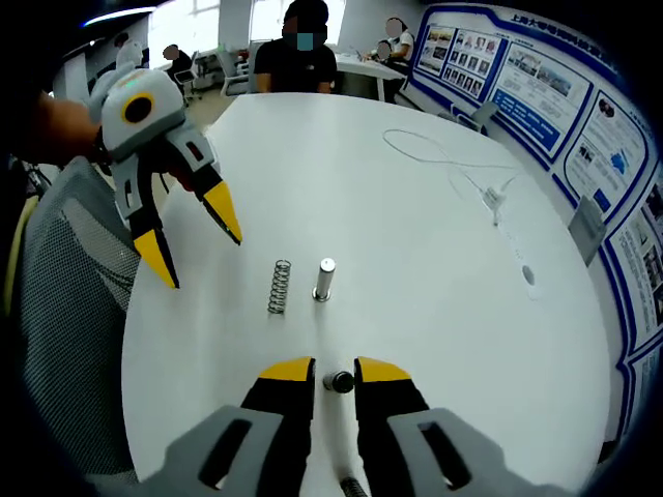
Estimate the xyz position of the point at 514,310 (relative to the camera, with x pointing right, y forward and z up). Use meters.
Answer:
(0.263, 0.235, -0.079)

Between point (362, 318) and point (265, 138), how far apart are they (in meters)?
0.365

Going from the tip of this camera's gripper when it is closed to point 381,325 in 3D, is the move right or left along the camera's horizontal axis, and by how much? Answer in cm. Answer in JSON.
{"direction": "right", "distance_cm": 4.1}

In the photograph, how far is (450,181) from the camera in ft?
1.240

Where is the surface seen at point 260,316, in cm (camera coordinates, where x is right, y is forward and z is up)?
(-7.0, 19.0, -5.6)

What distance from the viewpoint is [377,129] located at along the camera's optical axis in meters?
0.451

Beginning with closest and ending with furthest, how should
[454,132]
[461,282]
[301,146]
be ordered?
[461,282]
[301,146]
[454,132]

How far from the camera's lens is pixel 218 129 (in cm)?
37.3

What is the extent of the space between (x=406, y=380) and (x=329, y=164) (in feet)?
1.088

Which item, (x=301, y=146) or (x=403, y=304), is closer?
(x=403, y=304)

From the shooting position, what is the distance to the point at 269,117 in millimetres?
423

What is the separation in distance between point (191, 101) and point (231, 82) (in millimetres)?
1914

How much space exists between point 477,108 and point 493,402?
9.941 ft

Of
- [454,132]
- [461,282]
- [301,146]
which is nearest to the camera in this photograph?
[461,282]

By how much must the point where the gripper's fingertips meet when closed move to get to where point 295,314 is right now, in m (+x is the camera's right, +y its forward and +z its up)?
(-0.041, 0.072, 0.008)

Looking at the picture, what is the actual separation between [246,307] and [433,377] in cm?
19.7

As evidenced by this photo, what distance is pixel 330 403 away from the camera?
0.157m

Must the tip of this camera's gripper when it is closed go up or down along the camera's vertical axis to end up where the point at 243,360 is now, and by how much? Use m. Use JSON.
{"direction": "down", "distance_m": 0.030}

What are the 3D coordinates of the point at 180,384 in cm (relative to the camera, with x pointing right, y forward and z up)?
(-14.2, 13.7, -11.8)

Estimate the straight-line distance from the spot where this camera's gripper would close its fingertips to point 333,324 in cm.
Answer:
7.2

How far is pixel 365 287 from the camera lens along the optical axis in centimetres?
22.4

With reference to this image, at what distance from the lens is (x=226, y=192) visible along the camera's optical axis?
0.144 meters

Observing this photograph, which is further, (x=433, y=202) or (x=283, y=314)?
(x=433, y=202)

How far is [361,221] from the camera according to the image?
0.898 ft

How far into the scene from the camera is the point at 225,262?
21.3 centimetres

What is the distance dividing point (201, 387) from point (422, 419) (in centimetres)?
18.6

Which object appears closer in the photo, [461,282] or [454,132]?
[461,282]
